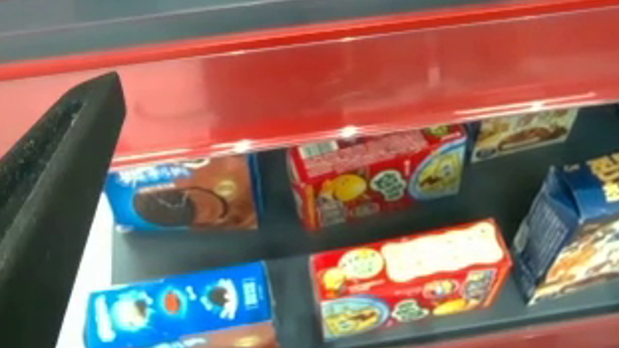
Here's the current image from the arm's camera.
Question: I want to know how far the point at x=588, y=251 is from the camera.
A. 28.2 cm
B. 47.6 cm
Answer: B

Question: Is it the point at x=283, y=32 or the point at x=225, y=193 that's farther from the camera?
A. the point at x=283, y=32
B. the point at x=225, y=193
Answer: B

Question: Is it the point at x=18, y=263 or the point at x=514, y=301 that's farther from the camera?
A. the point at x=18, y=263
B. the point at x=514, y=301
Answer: B

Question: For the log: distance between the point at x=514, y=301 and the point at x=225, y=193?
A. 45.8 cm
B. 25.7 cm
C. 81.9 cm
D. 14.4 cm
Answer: B

